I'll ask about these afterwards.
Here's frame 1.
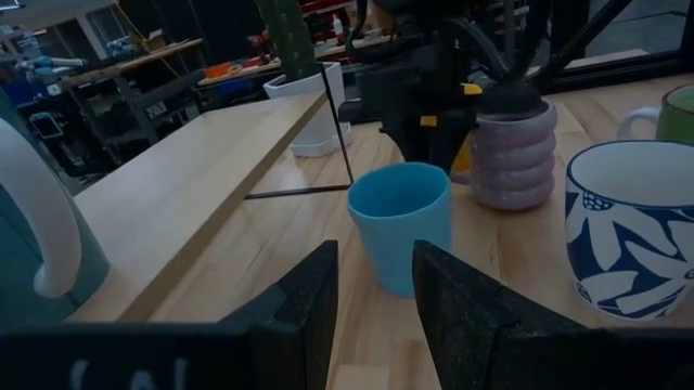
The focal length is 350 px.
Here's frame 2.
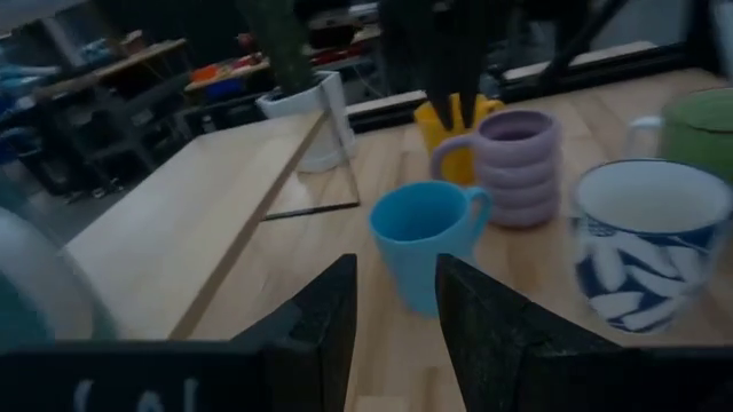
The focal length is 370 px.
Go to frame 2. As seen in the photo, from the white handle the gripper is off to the left.
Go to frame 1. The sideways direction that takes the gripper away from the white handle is right.
